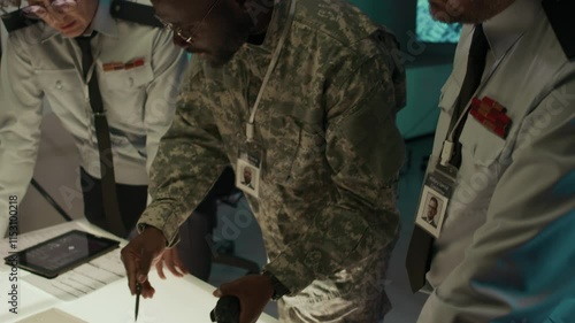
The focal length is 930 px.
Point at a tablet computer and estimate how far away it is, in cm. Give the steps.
Position in the image: (61, 253)
Opposite edges: (7, 263), (119, 241)
Apparent size = sqrt((119 - 7)**2 + (263 - 241)**2) = 114 px
Physical size ~ 25.4 cm
Depth = focal length * physical size / apparent size = 930 * 25.4 / 114 = 207.2 cm
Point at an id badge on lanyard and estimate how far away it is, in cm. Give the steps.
Position in the image: (443, 177)
Opposite edges: (422, 228), (512, 46)
Apparent size = sqrt((512 - 422)**2 + (228 - 46)**2) = 203 px
Physical size ~ 37.1 cm
Depth = focal length * physical size / apparent size = 930 * 37.1 / 203 = 170.0 cm
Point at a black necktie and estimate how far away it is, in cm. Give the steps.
Position in the image: (466, 93)
Opposite edges: (413, 291), (482, 27)
Apparent size = sqrt((482 - 413)**2 + (291 - 27)**2) = 273 px
Physical size ~ 51.7 cm
Depth = focal length * physical size / apparent size = 930 * 51.7 / 273 = 176.1 cm
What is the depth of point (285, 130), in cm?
178.7
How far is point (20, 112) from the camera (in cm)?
231.3
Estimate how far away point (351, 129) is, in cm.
167.0
